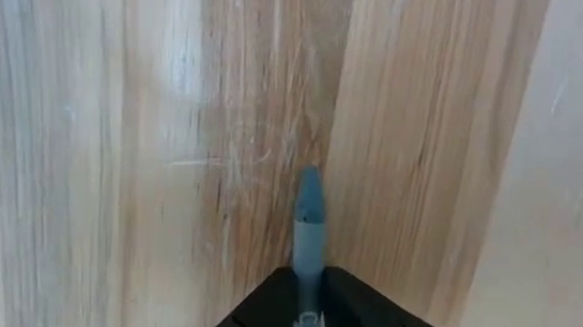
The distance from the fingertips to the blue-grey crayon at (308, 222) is 2.0 centimetres.
